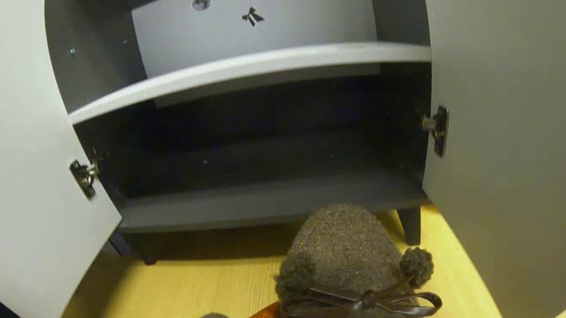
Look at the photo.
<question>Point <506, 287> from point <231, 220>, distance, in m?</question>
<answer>Around 0.315 m.</answer>
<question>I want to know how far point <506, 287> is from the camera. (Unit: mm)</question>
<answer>Around 138 mm.</answer>
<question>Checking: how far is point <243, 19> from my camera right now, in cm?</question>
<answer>Around 47.9 cm.</answer>
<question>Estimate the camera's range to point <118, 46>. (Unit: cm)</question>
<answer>Around 42.7 cm.</answer>
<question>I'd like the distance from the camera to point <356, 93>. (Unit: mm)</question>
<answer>Around 548 mm.</answer>
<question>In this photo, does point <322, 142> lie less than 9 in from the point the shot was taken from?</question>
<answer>No.</answer>
